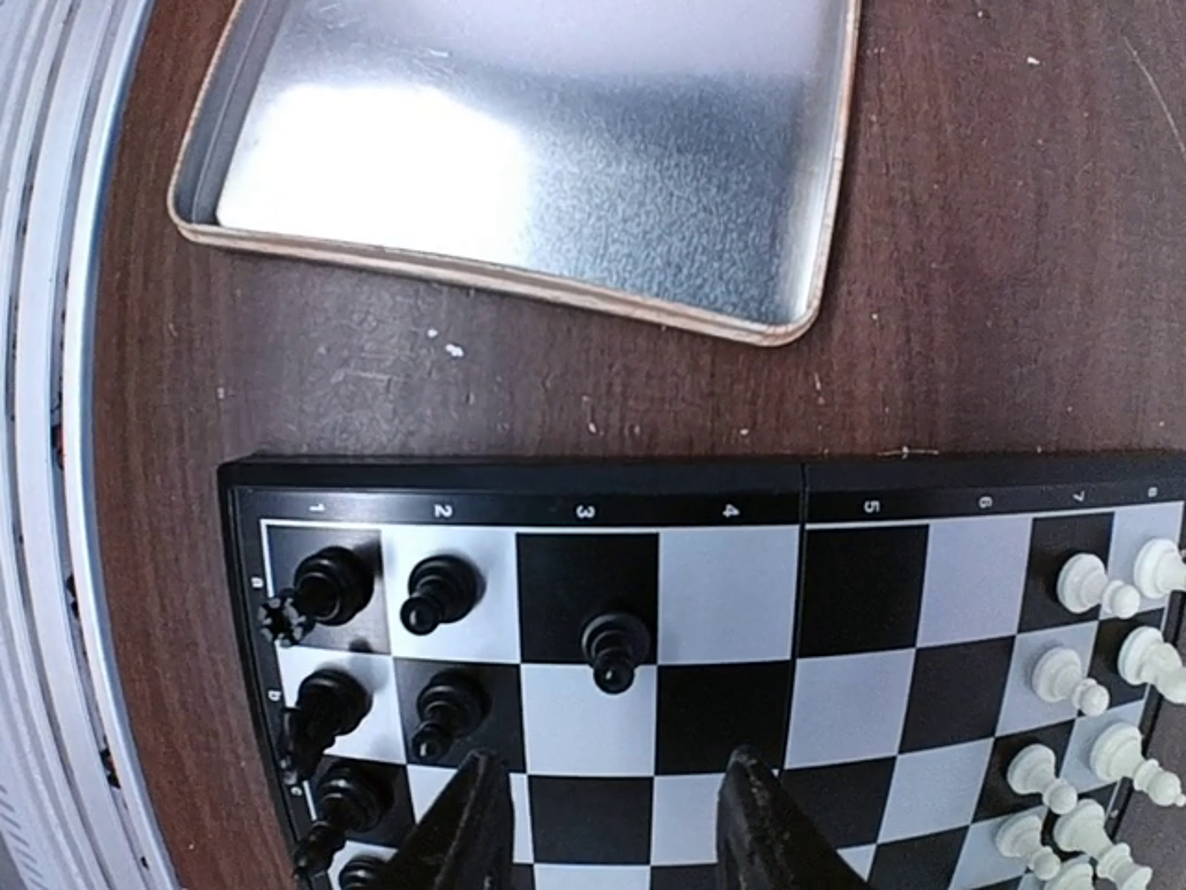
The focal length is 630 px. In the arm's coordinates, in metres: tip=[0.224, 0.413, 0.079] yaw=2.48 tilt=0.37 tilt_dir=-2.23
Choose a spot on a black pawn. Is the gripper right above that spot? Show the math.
Black pawn: pixel (616, 640)
Spot straight below the gripper: (612, 707)
Error right in the picture ≈ 0.001 m
Error up in the picture ≈ 0.011 m
Picture right, in the arm's axes = (cos(yaw), sin(yaw)) = (cos(2.48), sin(2.48)) = (-0.789, 0.614)
Picture up, in the arm's axes = (-sin(yaw), cos(yaw)) = (-0.614, -0.789)
Move = error right × picture right + error up × picture up = 0.001 × (-0.789, 0.614) + 0.011 × (-0.614, -0.789) = (-0.008, -0.008) m
New position = tip + move = (0.224, 0.413) + (-0.008, -0.008) = (0.216, 0.405) m
Length of the move = √((-0.008)² + (-0.008)²) = 0.011 m
Lined up (within 0.02 m)? 0.011 < 0.02, so yes
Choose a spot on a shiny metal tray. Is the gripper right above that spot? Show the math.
Shiny metal tray: pixel (612, 156)
Spot straight below the gripper: (612, 707)
Error right in the picture ≈ 0.003 m
Error up in the picture ≈ 0.121 m
Picture right, in the arm's axes = (cos(yaw), sin(yaw)) = (cos(2.48), sin(2.48)) = (-0.789, 0.614)
Picture up, in the arm's axes = (-sin(yaw), cos(yaw)) = (-0.614, -0.789)
Move = error right × picture right + error up × picture up = 0.003 × (-0.789, 0.614) + 0.121 × (-0.614, -0.789) = (-0.077, -0.094) m
New position = tip + move = (0.224, 0.413) + (-0.077, -0.094) = (0.147, 0.319) m
Length of the move = √((-0.077)² + (-0.094)²) = 0.122 m
Lined up (within 0.02 m)? 0.122 ≥ 0.02, so no
